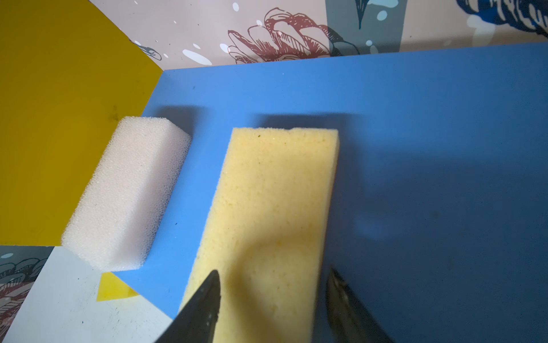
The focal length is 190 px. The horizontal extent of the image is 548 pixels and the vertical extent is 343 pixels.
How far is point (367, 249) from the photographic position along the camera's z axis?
0.330ft

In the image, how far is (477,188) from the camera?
0.302 feet

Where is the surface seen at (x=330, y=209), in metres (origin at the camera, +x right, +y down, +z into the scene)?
(0.034, 0.022, 0.114)

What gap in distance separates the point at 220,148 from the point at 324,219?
102 millimetres

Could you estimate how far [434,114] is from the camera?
109mm

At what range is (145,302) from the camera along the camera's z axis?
0.308m

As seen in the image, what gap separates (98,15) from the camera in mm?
177

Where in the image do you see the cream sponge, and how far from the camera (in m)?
(127, 193), 0.146 m

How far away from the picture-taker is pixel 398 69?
0.126 metres

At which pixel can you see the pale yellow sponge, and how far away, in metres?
[275,193], 0.106 metres

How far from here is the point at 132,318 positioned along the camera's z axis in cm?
30.6

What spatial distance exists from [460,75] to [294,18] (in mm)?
217

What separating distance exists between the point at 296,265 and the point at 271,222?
23mm

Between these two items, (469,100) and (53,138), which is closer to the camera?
(469,100)

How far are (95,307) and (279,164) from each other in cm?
45.8

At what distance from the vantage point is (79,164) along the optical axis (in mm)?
182

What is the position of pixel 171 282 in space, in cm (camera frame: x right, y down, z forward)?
(-7.3, 7.6, 13.7)

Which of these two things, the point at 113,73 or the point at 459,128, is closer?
the point at 459,128

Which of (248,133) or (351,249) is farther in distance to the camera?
(248,133)
